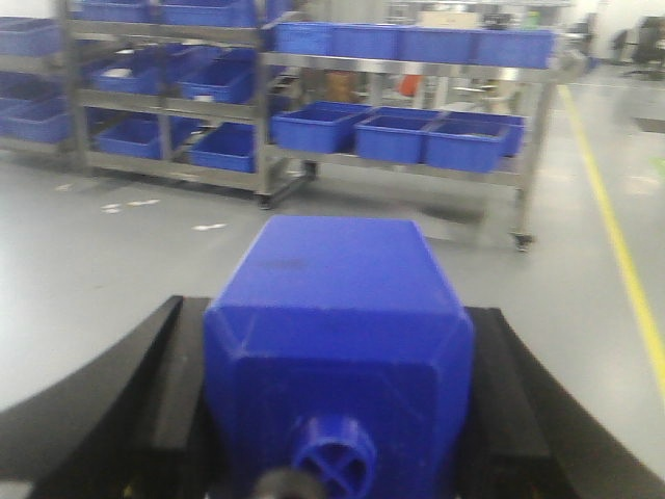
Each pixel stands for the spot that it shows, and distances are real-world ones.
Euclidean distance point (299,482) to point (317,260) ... 42 mm
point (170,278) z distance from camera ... 2311 mm
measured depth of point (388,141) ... 2586 mm
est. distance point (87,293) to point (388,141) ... 1563 mm
